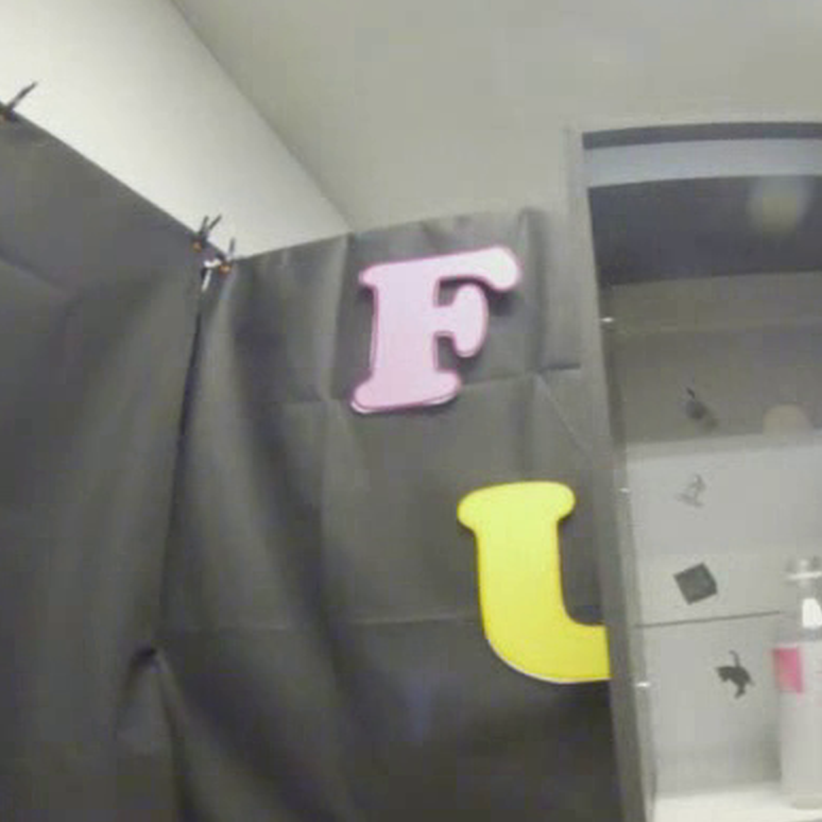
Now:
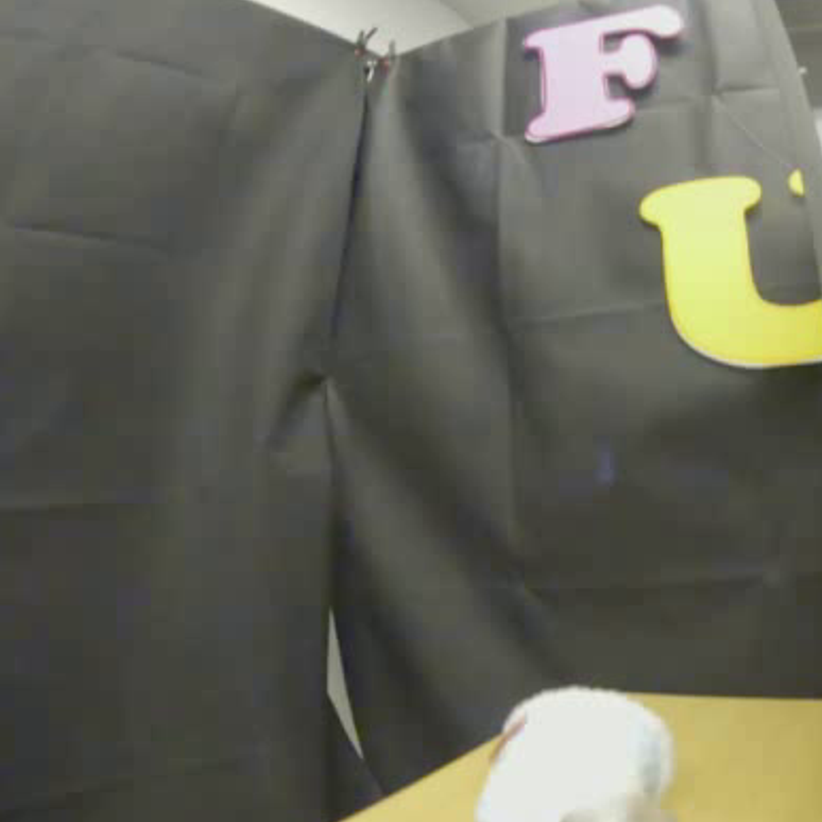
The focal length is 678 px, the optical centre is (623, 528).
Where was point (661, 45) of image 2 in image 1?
[495, 301]
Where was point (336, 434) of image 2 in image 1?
[174, 711]
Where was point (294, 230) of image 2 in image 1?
[126, 482]
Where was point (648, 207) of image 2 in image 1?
[466, 509]
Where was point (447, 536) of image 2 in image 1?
[282, 809]
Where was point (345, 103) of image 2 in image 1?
[177, 321]
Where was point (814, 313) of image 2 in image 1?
[606, 633]
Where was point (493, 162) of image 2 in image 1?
[319, 430]
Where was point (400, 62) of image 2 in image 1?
[238, 271]
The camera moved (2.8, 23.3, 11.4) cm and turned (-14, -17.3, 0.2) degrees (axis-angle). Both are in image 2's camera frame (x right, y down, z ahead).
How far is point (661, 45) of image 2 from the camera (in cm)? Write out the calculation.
In image 1: (495, 301)
Lens distortion: too large to triangulate
Estimated depth ≈ 87.1 cm
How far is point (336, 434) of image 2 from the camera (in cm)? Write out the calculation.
In image 1: (174, 711)
Lens distortion: too large to triangulate
Estimated depth ≈ 94.3 cm
